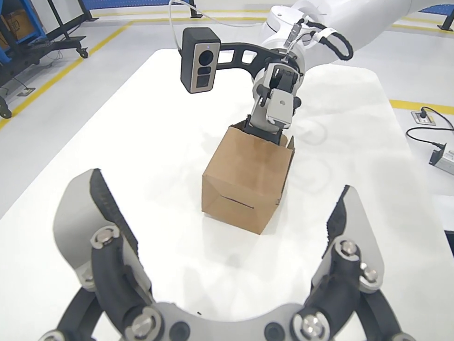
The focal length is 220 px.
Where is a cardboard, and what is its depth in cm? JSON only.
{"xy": [244, 178], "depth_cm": 22.8}
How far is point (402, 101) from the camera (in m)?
1.494
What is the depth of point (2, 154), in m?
1.307
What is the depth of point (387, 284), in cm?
23.8
